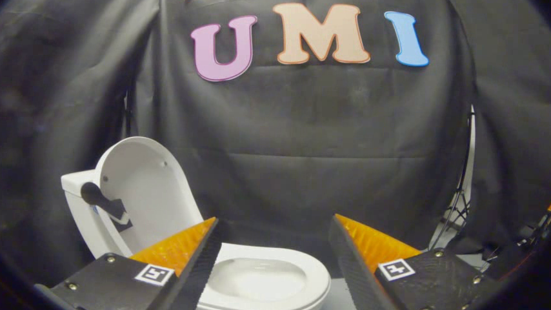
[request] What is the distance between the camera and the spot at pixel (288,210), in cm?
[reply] I'd say 87.6cm.
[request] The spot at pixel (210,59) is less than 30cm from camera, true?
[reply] No.
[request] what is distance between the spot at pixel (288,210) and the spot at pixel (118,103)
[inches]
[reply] 38.0in or so.
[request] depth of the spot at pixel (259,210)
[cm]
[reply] 90.2cm.
